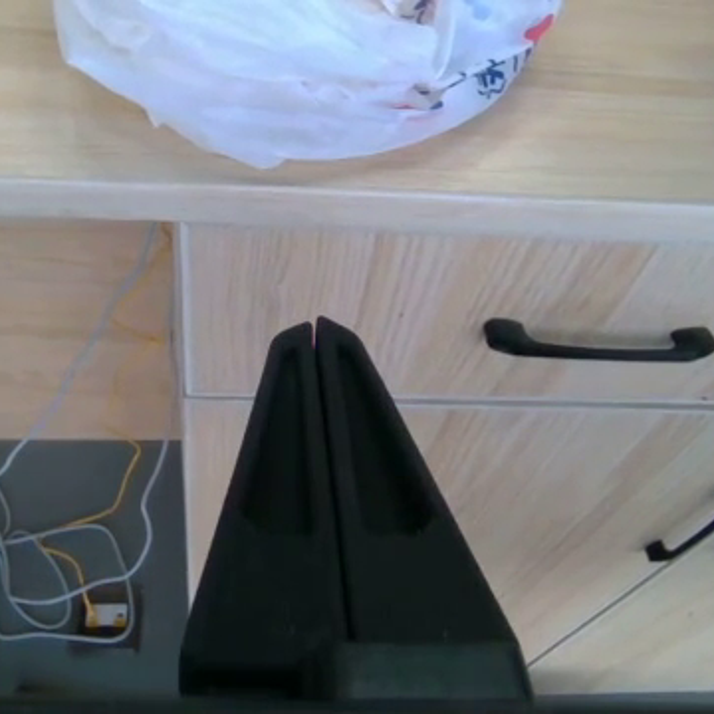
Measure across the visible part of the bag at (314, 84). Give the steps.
True span ≈ 18.3 cm
Opposite edges: (102, 84), (508, 84)
Span in pixels = 508 - 102 = 406 px
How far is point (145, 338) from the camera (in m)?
1.032
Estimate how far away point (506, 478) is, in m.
0.461
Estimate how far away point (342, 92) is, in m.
0.262
